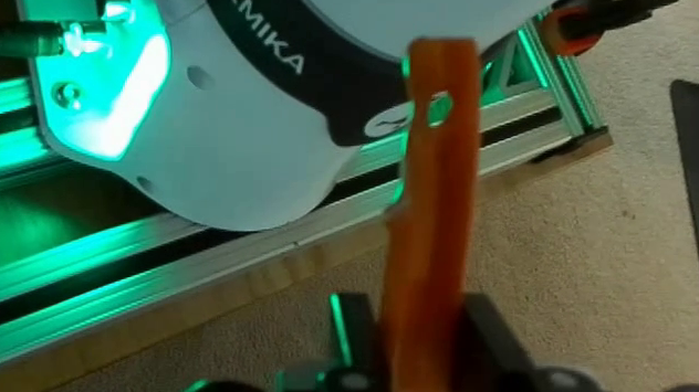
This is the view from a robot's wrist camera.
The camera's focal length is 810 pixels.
Prompt: Along the viewing direction, how far away is the spot at pixel (102, 127), in millimetres? Format: JSON
Response: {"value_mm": 338}

Prompt: i need the depth for the orange spatula seen at (433, 214)
Use millimetres. Format: JSON
Response: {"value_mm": 158}

Prompt: In this picture, how far from the camera is the spot at pixel (242, 52), in millimetres? Format: JSON
Response: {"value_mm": 276}

Prompt: Please compute the straight-line distance between the orange spatula seen at (433, 214) and the spot at pixel (321, 313). Use millimetres. Format: JSON
Response: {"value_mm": 1150}

Prompt: State how much farther from the camera the spot at pixel (632, 67) is than the spot at pixel (374, 177). Use millimetres. Format: JSON
Response: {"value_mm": 1496}

Prompt: depth from camera for the spot at pixel (598, 33)
Use millimetres. Format: JSON
Response: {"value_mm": 557}

Prompt: Depth to the spot at pixel (321, 313), please. Use millimetres. Format: JSON
Response: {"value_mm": 1291}

